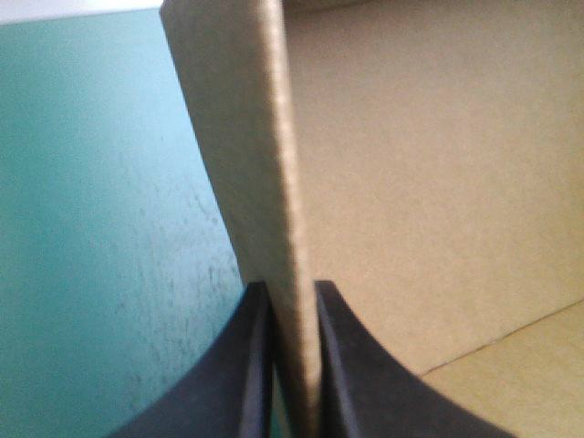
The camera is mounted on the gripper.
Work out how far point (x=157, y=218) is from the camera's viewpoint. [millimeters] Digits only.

382

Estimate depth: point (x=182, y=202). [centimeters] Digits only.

39.2

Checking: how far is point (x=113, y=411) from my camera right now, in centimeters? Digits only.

31.4

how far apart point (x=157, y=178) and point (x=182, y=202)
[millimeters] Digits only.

33

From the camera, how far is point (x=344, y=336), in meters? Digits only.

0.087

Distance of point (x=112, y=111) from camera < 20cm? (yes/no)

No

